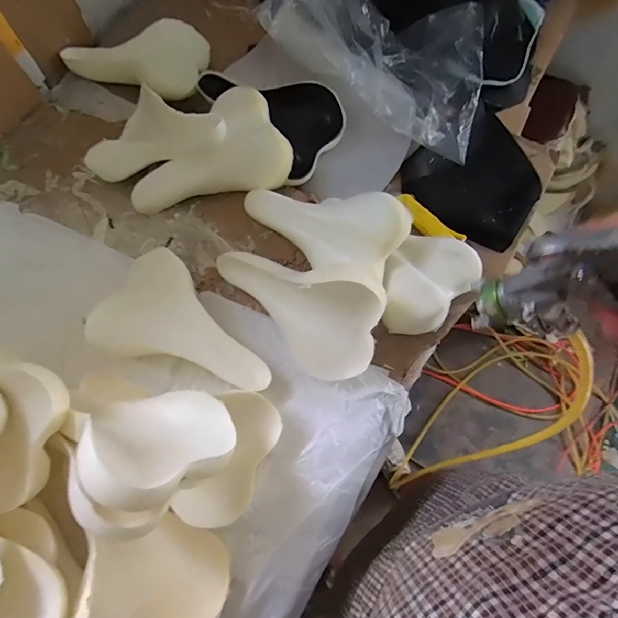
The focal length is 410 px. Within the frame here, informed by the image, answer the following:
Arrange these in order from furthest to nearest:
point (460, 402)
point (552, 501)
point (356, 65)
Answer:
point (460, 402), point (356, 65), point (552, 501)

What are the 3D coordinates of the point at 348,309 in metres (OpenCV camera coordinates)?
(0.048, 0.001, 0.507)

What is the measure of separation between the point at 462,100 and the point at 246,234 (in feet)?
1.426

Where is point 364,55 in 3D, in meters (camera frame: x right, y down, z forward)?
(0.090, -0.410, 0.664)

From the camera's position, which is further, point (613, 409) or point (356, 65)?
point (613, 409)

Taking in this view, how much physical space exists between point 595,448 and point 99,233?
4.806ft

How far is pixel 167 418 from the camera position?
470 mm

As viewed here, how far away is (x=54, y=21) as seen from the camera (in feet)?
2.272

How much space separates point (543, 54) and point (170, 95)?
0.711m

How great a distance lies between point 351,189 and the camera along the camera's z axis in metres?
0.677

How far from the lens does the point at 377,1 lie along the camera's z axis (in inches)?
32.59

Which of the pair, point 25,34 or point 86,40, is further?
point 86,40

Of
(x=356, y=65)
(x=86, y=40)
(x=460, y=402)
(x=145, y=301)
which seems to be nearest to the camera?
(x=145, y=301)

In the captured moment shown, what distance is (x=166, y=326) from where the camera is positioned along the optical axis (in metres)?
0.558

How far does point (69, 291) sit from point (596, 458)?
4.861 ft

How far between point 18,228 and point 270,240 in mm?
413

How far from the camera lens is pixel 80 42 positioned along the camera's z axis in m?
0.752

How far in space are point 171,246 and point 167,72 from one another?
30.6cm

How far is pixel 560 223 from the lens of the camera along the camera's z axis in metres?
1.317

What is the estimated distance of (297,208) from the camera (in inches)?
22.98

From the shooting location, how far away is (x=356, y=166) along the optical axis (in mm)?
672

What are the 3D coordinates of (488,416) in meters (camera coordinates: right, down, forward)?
(0.556, 0.334, 1.272)

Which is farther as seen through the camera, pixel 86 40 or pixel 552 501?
pixel 86 40
